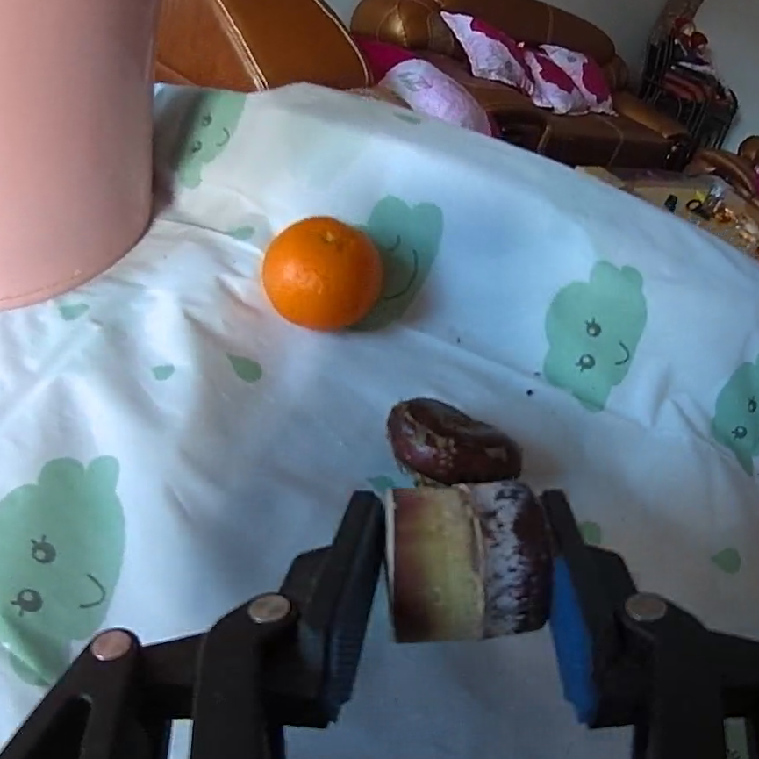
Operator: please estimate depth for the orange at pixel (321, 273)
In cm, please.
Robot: 18.8 cm from the camera.
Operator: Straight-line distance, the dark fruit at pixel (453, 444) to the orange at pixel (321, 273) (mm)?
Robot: Approximately 84 mm.
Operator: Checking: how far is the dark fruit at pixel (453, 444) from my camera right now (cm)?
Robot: Close to 14.7 cm.
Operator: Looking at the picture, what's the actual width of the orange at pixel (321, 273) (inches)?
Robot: Somewhere near 1.9 in.
